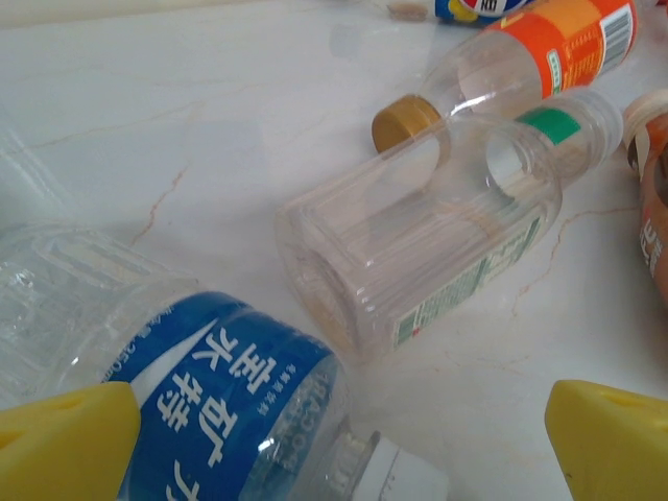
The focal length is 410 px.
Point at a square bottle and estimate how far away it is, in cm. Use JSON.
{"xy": [418, 261], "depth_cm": 13.4}
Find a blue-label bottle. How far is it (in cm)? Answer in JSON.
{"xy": [235, 391], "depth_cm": 9.6}
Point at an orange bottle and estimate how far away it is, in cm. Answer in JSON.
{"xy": [543, 52], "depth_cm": 19.7}
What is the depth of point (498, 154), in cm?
17.2
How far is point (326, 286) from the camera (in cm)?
13.3
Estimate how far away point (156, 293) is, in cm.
12.0
